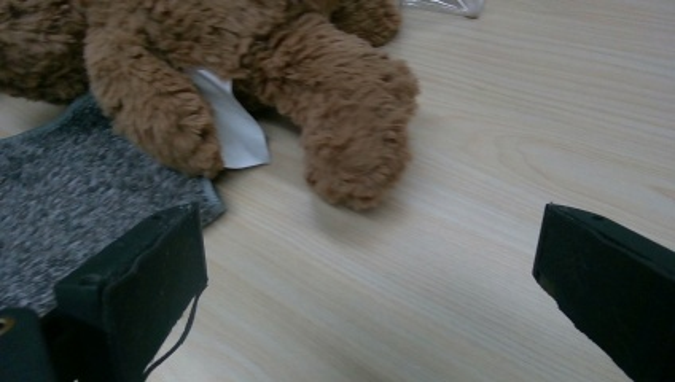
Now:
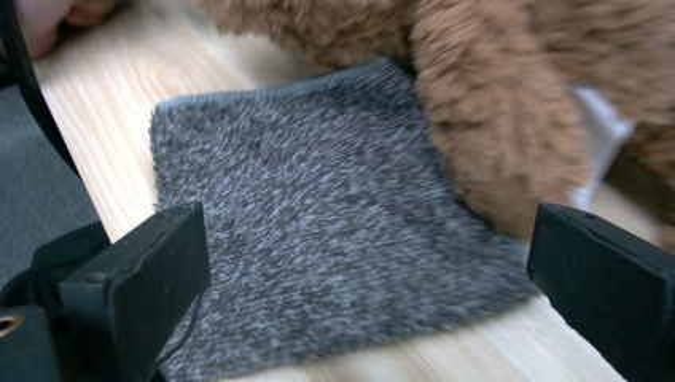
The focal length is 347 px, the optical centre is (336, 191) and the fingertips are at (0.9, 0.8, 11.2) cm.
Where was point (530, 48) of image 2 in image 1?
[136, 54]
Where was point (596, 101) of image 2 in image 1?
[208, 74]
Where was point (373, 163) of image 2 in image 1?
[111, 161]
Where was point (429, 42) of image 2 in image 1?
[88, 65]
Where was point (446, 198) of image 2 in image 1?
[161, 168]
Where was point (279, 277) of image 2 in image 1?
[31, 258]
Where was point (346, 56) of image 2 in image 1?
[60, 92]
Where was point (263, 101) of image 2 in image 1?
[19, 142]
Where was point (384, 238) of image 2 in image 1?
[114, 207]
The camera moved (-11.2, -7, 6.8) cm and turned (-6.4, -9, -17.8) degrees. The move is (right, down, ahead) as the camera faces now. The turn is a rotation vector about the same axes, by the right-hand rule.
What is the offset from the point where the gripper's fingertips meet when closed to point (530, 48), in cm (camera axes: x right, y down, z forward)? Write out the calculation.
In image 1: (136, 54)
Lens distortion: small
Without the rotation = (136, 54) rotated by (6.4, 9, 17.8) degrees = (248, -29)
Disparity in x = 248 - 530 = -282 px
Pixels from centre = 248 - 336 = -88 px
Depth = (focal length * move right - pixels from centre * move ahead) / disparity = (347 * (-11.2) - (-88) * 6.8) / (-282) = (-3886.4 - (-598.4)) / (-282) = -3288 / (-282) = 11.7 cm
Right of the camera = (x - centre x) * depth / focal length = (530 - 336) * 11.7 / 347 = 6.5 cm
Down from the camera = (y - centre y) * depth / focal length = (48 - 191) * 11.7 / 347 = -4.8 cm
Offset = (right, down, depth) - fingertips = (6.5, -4.8, 11.7) - (0.9, 0.8, 11.2) = (5.6, -5.6, 0.5) cm
Is that point where the fingertips would close? no
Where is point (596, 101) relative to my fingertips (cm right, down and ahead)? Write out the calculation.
In image 1: (208, 74)
Lens distortion: small
Without the rotation = (208, 74) rotated by (6.4, 9, 17.8) degrees = (309, 8)
Disparity in x = 309 - 596 = -287 px
Pixels from centre = 309 - 336 = -27 px
Depth = (focal length * move right - pixels from centre * move ahead) / disparity = (347 * (-11.2) - (-27) * 6.8) / (-287) = (-3886.4 - (-183.6)) / (-287) = -3702.8 / (-287) = 12.9 cm
Right of the camera = (x - centre x) * depth / focal length = (596 - 336) * 12.9 / 347 = 9.7 cm
Down from the camera = (y - centre y) * depth / focal length = (101 - 191) * 12.9 / 347 = -3.3 cm
Offset = (right, down, depth) - fingertips = (9.7, -3.3, 12.9) - (0.9, 0.8, 11.2) = (8.8, -4.1, 1.7) cm
Is that point where the fingertips would close? no
